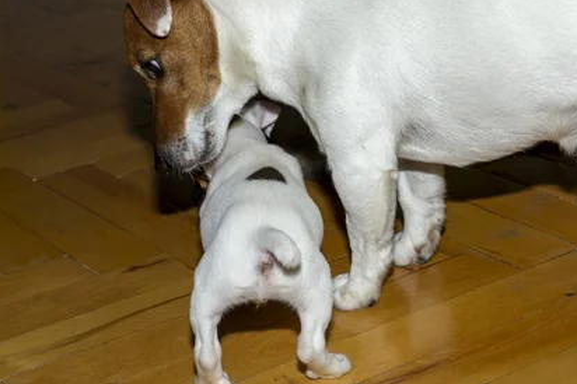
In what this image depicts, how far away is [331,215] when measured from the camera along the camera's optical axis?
304cm

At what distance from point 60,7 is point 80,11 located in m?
0.14

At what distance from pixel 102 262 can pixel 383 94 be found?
866mm

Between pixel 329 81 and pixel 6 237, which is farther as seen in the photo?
pixel 6 237

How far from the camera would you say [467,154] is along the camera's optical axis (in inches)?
96.7

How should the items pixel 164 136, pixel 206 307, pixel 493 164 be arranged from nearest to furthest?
pixel 206 307
pixel 164 136
pixel 493 164

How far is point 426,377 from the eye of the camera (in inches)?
90.9

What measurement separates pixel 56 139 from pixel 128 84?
469 mm

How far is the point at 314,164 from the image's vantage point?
3325 millimetres

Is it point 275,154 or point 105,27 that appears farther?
point 105,27

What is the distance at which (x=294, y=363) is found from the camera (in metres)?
2.40

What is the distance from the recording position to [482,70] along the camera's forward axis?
2.27 metres

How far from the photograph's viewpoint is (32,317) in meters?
2.65

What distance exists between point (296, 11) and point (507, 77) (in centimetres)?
45

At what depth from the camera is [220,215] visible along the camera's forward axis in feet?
7.69

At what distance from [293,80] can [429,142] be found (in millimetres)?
294

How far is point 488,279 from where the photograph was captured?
266 cm

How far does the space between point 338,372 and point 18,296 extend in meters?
0.80

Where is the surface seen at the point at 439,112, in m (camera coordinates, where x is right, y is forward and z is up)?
(0.28, 2.37, 0.15)

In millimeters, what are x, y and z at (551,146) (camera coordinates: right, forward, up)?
(697, 3328, 121)

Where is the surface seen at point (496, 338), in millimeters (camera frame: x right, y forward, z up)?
(399, 2420, -281)

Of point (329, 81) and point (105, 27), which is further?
point (105, 27)

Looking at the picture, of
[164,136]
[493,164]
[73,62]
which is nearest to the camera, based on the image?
[164,136]
